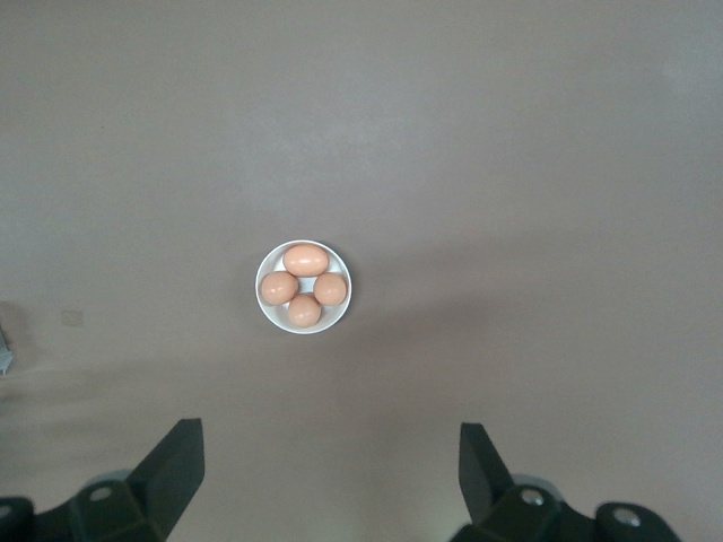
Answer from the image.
Looking at the picture, what's the actual width of the egg @ (305,260)? Reply in plain English.

Width-wise, the egg @ (305,260) comes in at 57 millimetres.

